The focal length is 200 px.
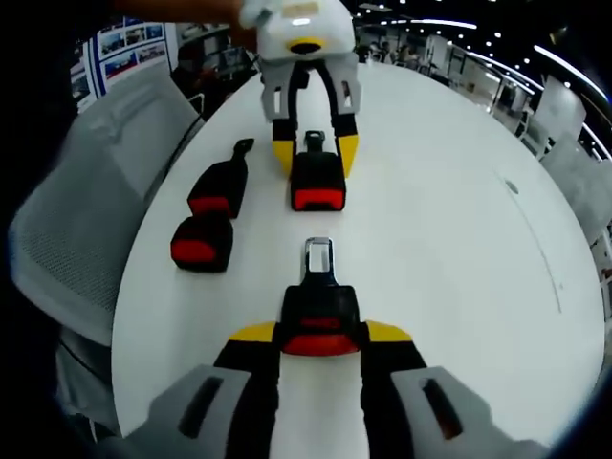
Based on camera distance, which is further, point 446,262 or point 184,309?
point 446,262

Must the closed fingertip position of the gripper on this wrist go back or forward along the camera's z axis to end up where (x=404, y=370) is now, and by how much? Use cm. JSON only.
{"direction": "back", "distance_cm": 6.9}

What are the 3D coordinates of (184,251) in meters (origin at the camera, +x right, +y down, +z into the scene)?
(-0.102, 0.014, 0.136)

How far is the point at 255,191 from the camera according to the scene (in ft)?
0.69

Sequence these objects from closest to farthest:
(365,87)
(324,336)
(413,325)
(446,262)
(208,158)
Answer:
(324,336) < (413,325) < (446,262) < (208,158) < (365,87)

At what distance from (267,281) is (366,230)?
9.8cm

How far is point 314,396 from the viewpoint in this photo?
0.10 metres

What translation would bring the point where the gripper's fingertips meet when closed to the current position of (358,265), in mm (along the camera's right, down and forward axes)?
(33, -36, 36)

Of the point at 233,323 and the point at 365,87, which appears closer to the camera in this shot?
the point at 233,323

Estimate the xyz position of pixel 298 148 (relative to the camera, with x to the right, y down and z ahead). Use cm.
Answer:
(-1.9, -11.6, 25.7)

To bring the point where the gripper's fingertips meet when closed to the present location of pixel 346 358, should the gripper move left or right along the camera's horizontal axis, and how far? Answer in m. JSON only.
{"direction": "right", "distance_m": 0.019}

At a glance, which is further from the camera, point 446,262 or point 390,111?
point 390,111

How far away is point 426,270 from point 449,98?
0.92 meters

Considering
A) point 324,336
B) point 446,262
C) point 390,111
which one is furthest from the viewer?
point 390,111

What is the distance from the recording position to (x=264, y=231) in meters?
0.18

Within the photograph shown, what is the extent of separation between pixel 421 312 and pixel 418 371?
9.7cm

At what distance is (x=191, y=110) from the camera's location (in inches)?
12.04

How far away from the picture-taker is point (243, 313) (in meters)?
0.14

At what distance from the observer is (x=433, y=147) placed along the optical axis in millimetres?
283

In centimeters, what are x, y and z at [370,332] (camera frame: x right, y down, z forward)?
(2.9, 4.9, 8.9)

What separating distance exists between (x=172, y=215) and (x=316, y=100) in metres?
0.38

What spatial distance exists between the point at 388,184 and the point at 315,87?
44.3 cm

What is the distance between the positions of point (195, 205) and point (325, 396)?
19.0 cm

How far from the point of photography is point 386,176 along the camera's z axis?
227 mm

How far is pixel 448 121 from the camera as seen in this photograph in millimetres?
384

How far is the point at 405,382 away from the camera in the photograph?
4.9 centimetres

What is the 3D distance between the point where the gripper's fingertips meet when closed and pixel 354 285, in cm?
4.4
